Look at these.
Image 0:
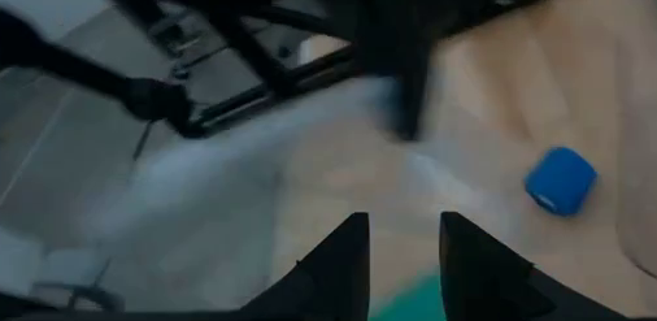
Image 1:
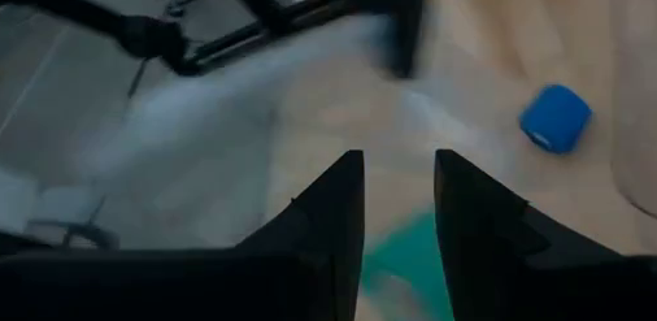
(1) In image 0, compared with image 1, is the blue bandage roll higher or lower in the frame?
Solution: lower
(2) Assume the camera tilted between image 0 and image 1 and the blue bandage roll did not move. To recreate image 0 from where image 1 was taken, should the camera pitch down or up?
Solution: up
